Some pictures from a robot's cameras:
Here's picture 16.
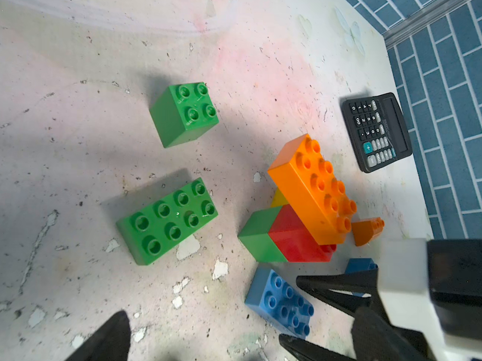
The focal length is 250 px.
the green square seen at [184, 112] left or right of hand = left
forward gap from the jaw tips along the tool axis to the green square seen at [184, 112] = 11.1 centimetres
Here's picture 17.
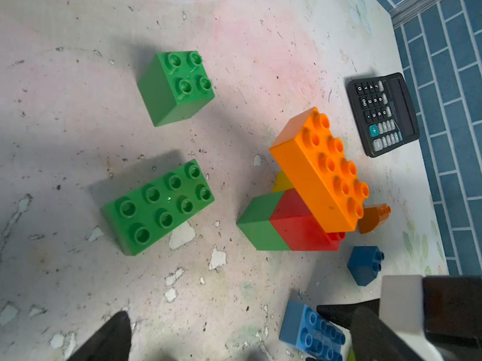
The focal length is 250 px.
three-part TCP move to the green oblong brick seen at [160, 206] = 4.9 centimetres left, 0.2 centimetres up, 6.4 centimetres forward
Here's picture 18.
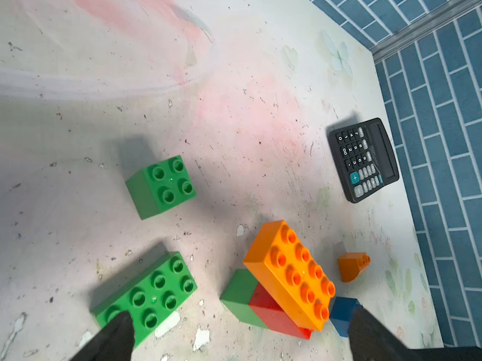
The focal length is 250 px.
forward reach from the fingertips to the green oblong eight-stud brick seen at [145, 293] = 5.4 centimetres
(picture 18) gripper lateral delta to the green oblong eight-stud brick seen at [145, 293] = 6.5 centimetres left
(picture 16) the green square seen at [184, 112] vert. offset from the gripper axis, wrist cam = 4.3 centimetres up
